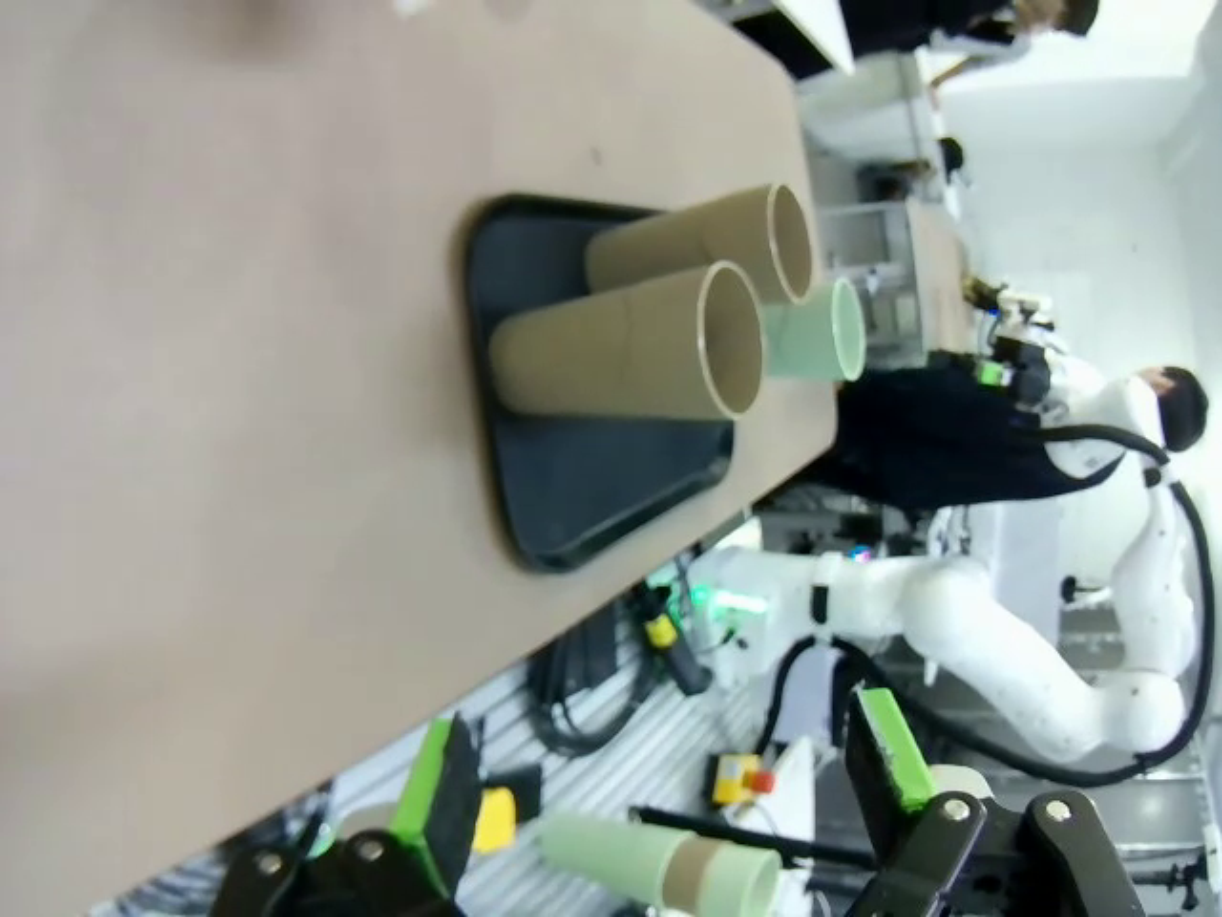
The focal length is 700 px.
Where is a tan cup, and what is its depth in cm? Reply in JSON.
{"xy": [631, 344], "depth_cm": 36.8}
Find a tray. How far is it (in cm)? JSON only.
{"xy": [573, 478], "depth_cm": 51.2}
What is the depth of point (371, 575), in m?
0.366
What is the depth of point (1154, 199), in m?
3.395
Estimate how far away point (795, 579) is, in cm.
93.6
